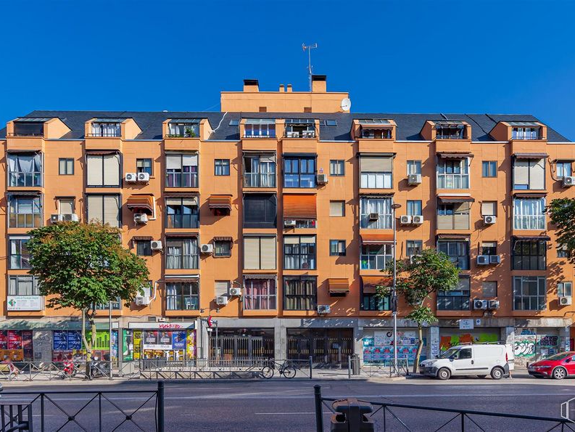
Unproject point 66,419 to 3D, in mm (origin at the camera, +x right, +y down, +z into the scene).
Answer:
(-5988, 5497, 13924)

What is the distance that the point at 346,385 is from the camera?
21529mm

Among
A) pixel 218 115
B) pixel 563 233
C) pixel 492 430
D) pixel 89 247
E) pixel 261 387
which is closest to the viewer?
pixel 492 430

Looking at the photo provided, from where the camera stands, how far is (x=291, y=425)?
13.1 metres

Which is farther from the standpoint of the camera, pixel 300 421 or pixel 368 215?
pixel 368 215

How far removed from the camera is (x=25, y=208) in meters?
32.9

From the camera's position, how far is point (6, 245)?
32.7 meters

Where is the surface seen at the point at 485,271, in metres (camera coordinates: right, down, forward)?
(12.73, 3.55, 33.70)

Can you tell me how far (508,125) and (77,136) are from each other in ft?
95.5

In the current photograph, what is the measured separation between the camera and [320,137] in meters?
36.4

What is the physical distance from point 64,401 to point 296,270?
1888 cm

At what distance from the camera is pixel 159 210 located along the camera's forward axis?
33479 mm

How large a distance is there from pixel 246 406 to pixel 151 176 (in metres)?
21.1

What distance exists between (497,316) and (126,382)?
23041mm

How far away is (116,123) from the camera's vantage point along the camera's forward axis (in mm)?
33943

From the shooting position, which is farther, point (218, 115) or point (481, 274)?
point (218, 115)

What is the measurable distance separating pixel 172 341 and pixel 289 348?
24.6 ft

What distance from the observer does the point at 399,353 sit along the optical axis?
33.4 meters

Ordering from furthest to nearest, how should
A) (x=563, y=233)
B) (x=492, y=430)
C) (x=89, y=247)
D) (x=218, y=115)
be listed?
(x=218, y=115), (x=563, y=233), (x=89, y=247), (x=492, y=430)

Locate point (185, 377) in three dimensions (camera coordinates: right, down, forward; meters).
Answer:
(-4.90, 7.70, 24.74)

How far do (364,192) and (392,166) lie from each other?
2.56 meters

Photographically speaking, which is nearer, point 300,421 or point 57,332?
point 300,421

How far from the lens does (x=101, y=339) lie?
107 ft
